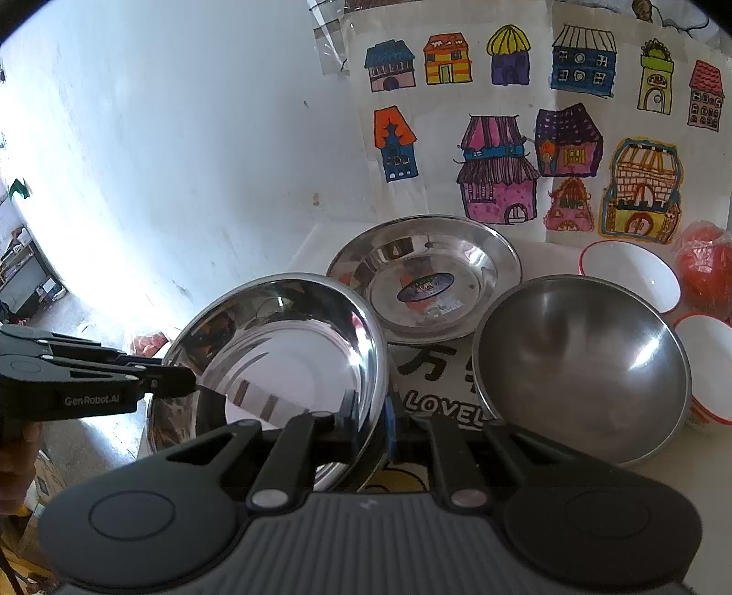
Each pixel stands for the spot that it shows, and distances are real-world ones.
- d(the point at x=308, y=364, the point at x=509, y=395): 10.8 centimetres.
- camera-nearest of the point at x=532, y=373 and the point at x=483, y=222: The point at x=532, y=373.
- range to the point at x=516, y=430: 8.3 centimetres.
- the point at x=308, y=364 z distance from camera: 18.6 centimetres.
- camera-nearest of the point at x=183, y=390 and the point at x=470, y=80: The point at x=183, y=390.
